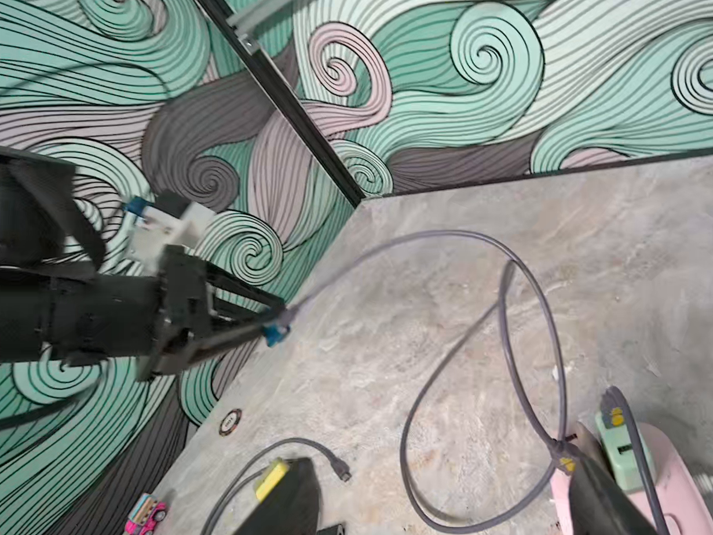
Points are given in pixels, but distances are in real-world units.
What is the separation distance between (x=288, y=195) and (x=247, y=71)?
0.223 metres

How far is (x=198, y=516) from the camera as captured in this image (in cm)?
55.8

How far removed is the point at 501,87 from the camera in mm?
564

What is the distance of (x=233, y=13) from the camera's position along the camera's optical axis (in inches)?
28.84

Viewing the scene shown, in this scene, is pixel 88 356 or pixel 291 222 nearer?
pixel 88 356

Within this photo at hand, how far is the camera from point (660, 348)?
1.054 feet

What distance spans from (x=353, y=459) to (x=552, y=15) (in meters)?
0.568

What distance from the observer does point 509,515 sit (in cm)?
32.0

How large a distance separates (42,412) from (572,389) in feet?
2.237

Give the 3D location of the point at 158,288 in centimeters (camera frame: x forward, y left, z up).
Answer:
(32.7, 14.1, -1.4)

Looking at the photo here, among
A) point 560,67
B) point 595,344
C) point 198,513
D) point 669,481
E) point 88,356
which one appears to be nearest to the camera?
point 669,481

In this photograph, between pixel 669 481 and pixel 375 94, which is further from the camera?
pixel 375 94

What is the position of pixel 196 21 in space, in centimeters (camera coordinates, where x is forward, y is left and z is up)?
(72.6, 26.2, 39.1)

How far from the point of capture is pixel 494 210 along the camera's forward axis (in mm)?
608

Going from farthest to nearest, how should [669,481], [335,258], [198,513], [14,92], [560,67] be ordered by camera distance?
1. [335,258]
2. [14,92]
3. [198,513]
4. [560,67]
5. [669,481]

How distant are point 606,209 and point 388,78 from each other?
412 mm

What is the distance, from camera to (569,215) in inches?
19.60

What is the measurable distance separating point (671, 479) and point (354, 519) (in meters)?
0.297

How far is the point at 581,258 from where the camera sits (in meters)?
0.441

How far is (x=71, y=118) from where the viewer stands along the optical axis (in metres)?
0.641

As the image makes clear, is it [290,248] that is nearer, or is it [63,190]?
[63,190]

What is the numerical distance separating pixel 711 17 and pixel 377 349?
0.553 m

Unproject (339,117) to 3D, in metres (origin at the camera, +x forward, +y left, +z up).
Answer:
(0.798, 0.026, 0.279)
